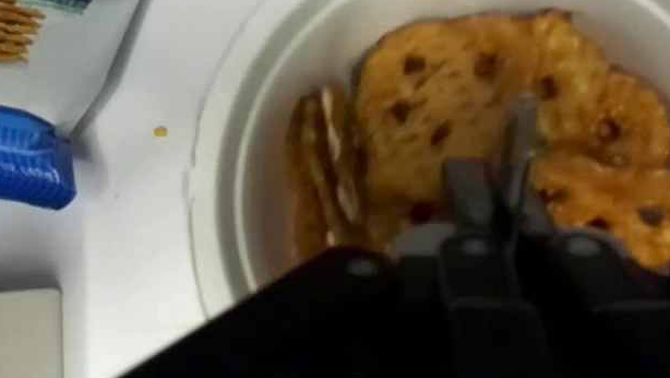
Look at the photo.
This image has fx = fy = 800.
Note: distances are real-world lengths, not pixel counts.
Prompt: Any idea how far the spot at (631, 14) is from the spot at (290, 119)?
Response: 9 cm.

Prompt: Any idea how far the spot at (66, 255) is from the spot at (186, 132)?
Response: 6 cm.

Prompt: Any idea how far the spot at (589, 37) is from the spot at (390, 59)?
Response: 5 cm.

